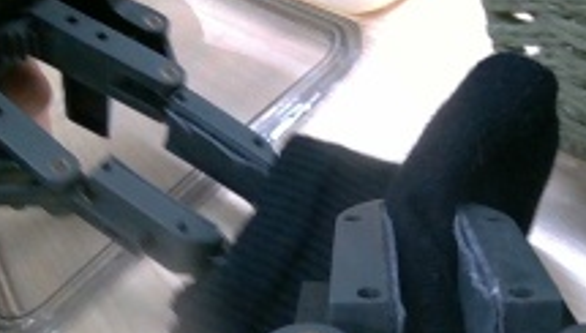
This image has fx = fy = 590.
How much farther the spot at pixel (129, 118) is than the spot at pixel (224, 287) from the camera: 15.9 centimeters.
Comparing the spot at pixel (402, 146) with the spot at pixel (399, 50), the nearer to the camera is the spot at pixel (402, 146).
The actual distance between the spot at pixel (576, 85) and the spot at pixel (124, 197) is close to 12.6 centimeters.
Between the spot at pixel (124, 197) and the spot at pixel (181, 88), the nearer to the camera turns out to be the spot at pixel (124, 197).
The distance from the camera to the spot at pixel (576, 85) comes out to 15.5 centimeters.
